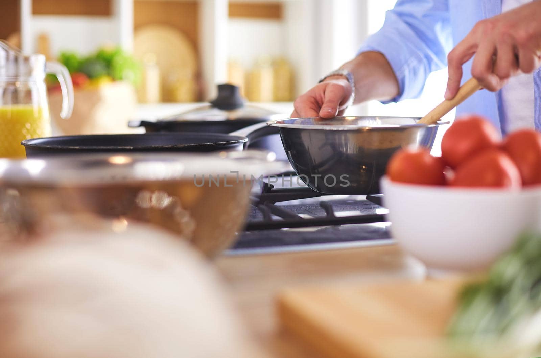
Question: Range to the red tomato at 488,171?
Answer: Around 85.6 cm.

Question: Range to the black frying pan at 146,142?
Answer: Around 124.3 cm.

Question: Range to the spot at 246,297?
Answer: Around 83.3 cm.

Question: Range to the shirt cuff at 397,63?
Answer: Around 161.5 cm.

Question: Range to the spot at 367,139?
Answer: Around 111.6 cm.

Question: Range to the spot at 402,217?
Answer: Around 87.7 cm.

